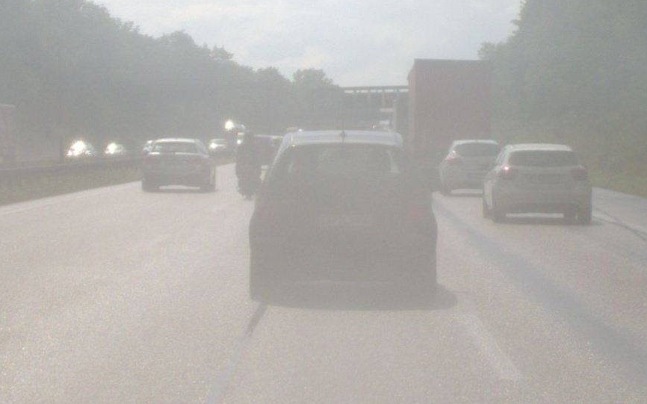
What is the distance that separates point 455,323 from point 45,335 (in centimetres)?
331

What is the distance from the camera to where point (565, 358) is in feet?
56.6

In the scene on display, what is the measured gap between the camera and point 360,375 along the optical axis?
1607 cm

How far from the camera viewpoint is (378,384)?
50.8 ft

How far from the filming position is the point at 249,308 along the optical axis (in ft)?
72.0

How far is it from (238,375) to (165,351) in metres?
1.65

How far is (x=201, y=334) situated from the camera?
19.2 metres

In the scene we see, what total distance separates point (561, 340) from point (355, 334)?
1682mm

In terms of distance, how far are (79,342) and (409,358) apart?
2428 millimetres

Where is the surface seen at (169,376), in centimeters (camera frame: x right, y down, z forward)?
(-95, 107, 1575)

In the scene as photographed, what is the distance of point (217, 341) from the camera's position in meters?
18.4

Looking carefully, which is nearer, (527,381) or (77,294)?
(527,381)

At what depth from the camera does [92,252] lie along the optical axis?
3160 cm

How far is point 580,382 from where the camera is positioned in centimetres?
1565

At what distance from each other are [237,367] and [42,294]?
721 cm

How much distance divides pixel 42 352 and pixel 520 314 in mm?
5120

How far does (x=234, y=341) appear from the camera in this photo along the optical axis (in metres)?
18.5

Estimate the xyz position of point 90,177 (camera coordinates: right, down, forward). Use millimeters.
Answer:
(-6323, -668, 69590)

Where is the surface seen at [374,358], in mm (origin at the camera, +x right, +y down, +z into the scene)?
(346, 1049, 17242)
